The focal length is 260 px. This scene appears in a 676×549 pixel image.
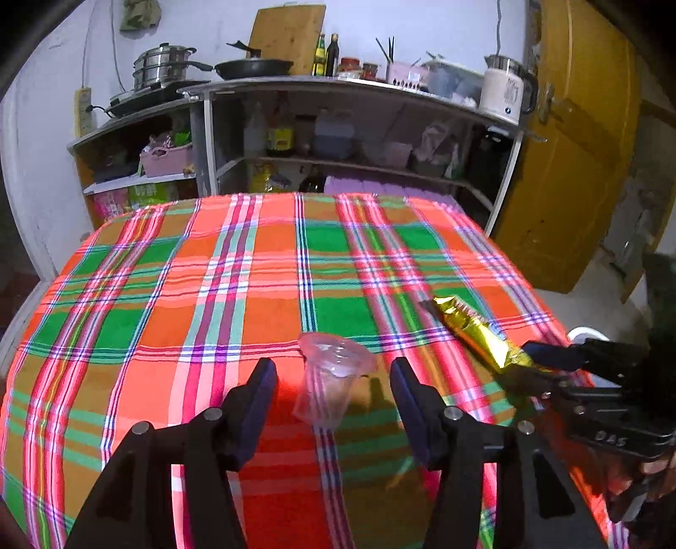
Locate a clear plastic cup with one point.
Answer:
(328, 380)

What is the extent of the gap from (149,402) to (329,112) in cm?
106.4

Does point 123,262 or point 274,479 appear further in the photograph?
point 123,262

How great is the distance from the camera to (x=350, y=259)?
0.248m

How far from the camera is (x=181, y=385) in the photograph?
133mm

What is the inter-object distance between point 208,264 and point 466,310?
0.739ft

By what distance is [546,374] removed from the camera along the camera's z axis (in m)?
0.120

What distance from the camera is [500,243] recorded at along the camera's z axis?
96.3cm

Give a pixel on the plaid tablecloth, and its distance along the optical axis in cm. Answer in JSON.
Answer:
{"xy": [262, 303], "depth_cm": 19.1}

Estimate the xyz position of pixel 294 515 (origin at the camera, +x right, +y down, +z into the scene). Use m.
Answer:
(-0.020, 0.108, 0.092)

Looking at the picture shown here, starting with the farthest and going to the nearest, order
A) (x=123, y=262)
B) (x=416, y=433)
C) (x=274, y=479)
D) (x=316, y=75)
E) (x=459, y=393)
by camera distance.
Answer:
(x=316, y=75), (x=123, y=262), (x=459, y=393), (x=274, y=479), (x=416, y=433)

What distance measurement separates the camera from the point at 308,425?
0.425 ft

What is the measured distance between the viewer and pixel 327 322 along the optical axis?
187 millimetres

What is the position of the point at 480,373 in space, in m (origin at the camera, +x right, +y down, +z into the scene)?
(0.105, 0.057, 0.162)

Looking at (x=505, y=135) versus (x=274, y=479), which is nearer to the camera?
(x=274, y=479)

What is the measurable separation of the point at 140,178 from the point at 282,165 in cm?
62.0

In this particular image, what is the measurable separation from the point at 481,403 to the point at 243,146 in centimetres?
112.8

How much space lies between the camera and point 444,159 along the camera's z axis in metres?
0.913

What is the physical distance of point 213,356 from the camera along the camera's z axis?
0.152 m
